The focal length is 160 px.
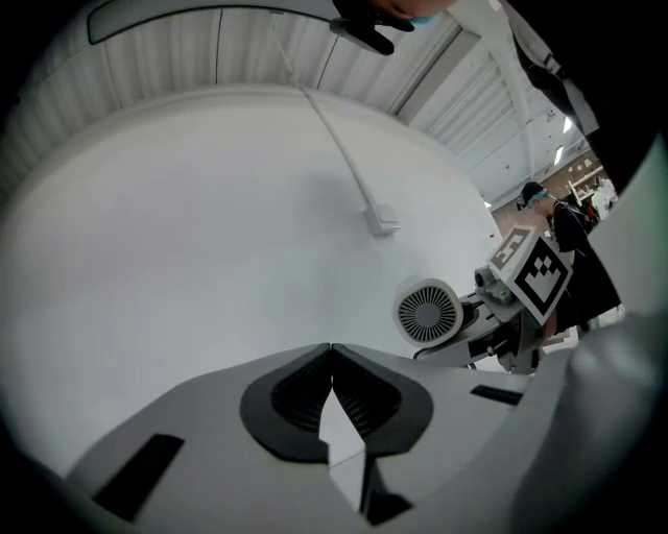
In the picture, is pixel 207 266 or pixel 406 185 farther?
pixel 406 185

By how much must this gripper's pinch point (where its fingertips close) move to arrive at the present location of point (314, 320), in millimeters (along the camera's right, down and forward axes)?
(-48, 57, 196)

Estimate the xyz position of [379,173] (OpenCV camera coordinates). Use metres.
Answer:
(0.176, -0.366, 0.556)

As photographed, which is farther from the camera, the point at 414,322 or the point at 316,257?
the point at 316,257

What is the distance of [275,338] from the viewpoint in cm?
26.9

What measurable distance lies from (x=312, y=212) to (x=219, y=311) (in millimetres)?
304

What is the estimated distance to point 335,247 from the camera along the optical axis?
377 mm

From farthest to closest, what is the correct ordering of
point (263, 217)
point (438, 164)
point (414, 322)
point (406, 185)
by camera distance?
point (438, 164)
point (406, 185)
point (263, 217)
point (414, 322)

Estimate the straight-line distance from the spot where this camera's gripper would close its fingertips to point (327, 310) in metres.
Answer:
0.217

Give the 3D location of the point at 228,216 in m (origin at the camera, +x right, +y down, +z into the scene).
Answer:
(-0.239, -0.112, 0.306)

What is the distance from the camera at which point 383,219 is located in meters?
0.404

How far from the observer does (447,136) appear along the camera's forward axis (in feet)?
4.417

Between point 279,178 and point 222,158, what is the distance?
0.189 m

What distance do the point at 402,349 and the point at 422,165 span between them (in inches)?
39.33

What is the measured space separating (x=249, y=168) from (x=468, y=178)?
6.759 feet

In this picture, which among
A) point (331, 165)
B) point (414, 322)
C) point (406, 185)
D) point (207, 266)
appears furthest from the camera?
point (406, 185)

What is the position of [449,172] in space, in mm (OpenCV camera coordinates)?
(936, -768, 1007)

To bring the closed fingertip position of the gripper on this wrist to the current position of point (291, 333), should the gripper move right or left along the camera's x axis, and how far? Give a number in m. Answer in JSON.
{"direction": "left", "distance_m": 0.090}

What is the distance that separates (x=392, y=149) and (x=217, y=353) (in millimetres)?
1055

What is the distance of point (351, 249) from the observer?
0.391 meters

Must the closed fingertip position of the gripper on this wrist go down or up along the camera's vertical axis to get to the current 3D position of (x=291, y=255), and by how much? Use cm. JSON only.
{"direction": "up", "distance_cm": 7.8}

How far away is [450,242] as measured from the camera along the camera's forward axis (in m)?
0.602

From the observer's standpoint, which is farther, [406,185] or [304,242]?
[406,185]

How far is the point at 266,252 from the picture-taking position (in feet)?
1.031

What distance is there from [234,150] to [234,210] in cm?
23.5

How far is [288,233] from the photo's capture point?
345 mm

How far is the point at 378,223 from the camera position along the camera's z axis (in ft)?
1.331
